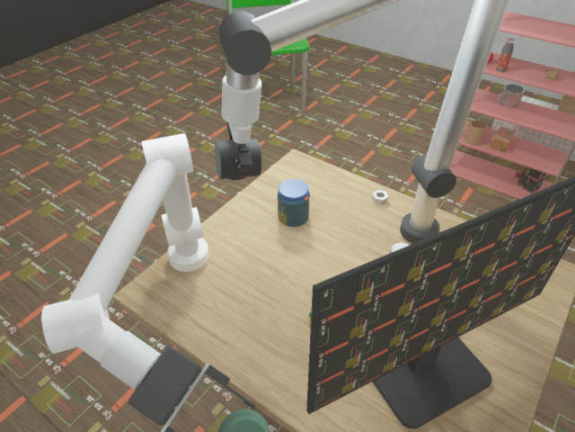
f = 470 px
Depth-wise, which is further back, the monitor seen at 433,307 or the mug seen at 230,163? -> mug
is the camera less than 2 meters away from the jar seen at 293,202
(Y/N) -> Y
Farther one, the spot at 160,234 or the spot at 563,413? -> spot at 160,234
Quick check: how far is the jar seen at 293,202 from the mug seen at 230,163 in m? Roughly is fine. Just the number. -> 0.33
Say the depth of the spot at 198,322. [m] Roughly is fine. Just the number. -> 1.05
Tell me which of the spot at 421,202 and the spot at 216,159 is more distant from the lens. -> spot at 421,202
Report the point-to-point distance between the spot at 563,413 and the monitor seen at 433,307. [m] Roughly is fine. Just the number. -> 1.18
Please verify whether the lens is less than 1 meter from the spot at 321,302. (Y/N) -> Y
